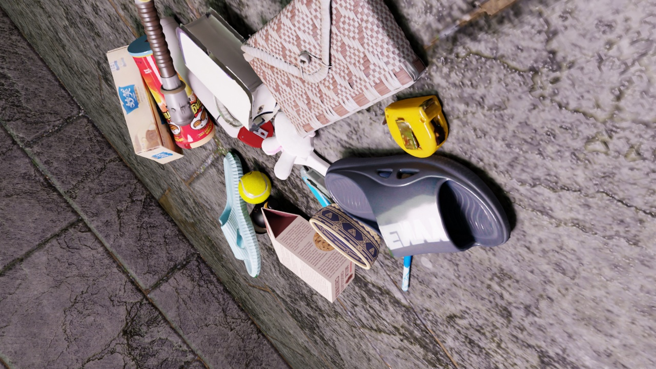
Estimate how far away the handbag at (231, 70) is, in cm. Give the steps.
Edges: (186, 24), (272, 117)
True size: about 18.3 cm
Size in pixels = sqrt((272 - 186)^2 + (117 - 24)^2) = 127 px
Focal length: about 470 px
Distance = focal length * true size / size in pixels = 470 * 18.3 / 127 = 67.7 cm
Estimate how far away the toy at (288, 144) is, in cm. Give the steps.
Edges: (313, 132), (282, 179)
True size: about 8.0 cm
Size in pixels = sqrt((313 - 282)^2 + (179 - 132)^2) = 56 px
Distance = focal length * true size / size in pixels = 470 * 8.0 / 56 = 67.1 cm
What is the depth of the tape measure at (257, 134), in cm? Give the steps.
Edges: (237, 137), (274, 129)
True size: about 6.0 cm
Size in pixels = sqrt((274 - 237)^2 + (137 - 129)^2) = 38 px
Distance = focal length * true size / size in pixels = 470 * 6.0 / 38 = 74.2 cm
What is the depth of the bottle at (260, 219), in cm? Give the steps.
Edges: (273, 196), (255, 232)
True size: about 8.5 cm
Size in pixels = sqrt((273 - 255)^2 + (232 - 196)^2) = 40 px
Distance = focal length * true size / size in pixels = 470 * 8.5 / 40 = 99.9 cm
